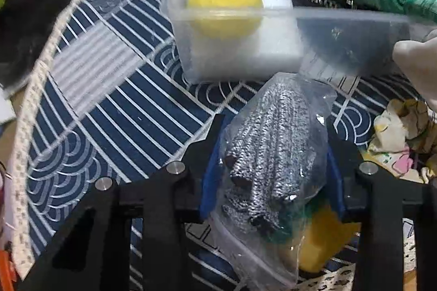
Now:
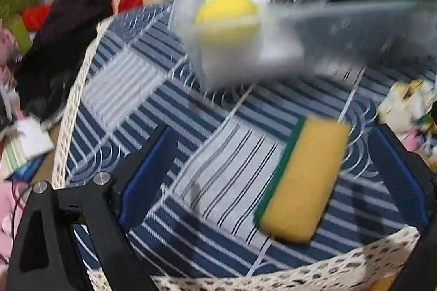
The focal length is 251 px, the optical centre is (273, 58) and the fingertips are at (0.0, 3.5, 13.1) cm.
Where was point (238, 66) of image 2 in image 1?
[230, 60]
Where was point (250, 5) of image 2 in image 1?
out of view
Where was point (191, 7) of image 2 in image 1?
out of view
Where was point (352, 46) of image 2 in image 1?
[352, 55]
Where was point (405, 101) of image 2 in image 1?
[401, 119]
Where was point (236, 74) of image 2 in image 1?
[227, 69]
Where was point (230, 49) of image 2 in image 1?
[224, 40]
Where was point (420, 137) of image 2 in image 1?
[411, 158]
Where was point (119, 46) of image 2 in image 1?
[94, 18]
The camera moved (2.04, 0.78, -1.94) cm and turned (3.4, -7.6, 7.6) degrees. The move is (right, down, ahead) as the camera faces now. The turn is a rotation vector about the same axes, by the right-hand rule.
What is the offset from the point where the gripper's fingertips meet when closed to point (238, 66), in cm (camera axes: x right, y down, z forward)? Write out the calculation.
Same point in image 1: (230, 60)
Lens distortion: small
With the camera's turn undone = (230, 60) rotated by (-3.4, 7.6, -7.6) degrees = (265, 78)
Shift in x = 265 - 238 = 27 px
Pixels from centre = 265 - 273 = -8 px
Depth = (focal length * move right - pixels from centre * move ahead) / shift = (251 * 2.04 - (-8) * (-1.94)) / 27 = (512.04 - 15.52) / 27 = 496.52 / 27 = 18.4 cm
Right of the camera = (x - centre x) * depth / focal length = (238 - 273) * 18.4 / 251 = -2.6 cm
Down from the camera = (y - centre y) * depth / focal length = (66 - 58) * 18.4 / 251 = 0.6 cm
From the fingertips = (right, down, depth) - fingertips = (-2.6, 0.6, 18.4) - (0.0, 3.5, 13.1) = (-2.6, -2.9, 5.3) cm
If I closed now, would that point be between the fingertips? no
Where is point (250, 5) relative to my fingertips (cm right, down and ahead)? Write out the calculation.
Same point in image 1: out of view, so can't triangulate
Estimated depth: about 17.4 cm
Right of the camera = (x - centre x) * depth / focal length = (250 - 273) * 17.4 / 251 = -1.6 cm
Down from the camera = (y - centre y) * depth / focal length = (5 - 58) * 17.4 / 251 = -3.7 cm
From the fingertips = (right, down, depth) - fingertips = (-1.6, -3.7, 17.4) - (0.0, 3.5, 13.1) = (-1.6, -7.2, 4.3) cm
If I closed now, would that point be between the fingertips? no
